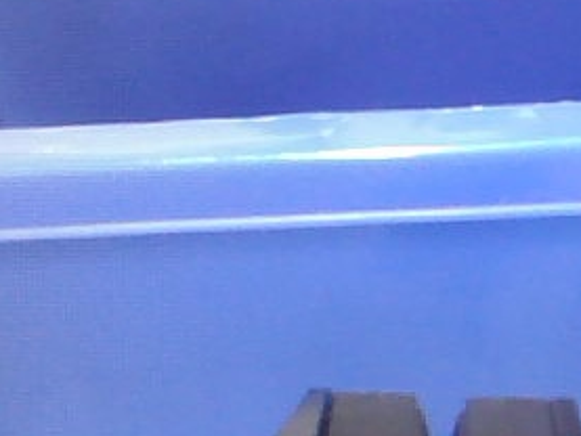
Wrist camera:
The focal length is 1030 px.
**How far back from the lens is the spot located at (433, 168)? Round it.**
18 centimeters, roughly.

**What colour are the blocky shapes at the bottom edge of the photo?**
Dark grey

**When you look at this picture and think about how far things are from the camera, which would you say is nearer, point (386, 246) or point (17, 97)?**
Point (386, 246) is nearer.

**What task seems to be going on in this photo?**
It isn't clear, as only a close-up of a smooth surface with shiny bands and what look like gripper fingertips can be seen.

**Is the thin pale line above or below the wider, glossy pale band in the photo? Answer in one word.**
Below

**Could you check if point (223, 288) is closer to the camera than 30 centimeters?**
yes

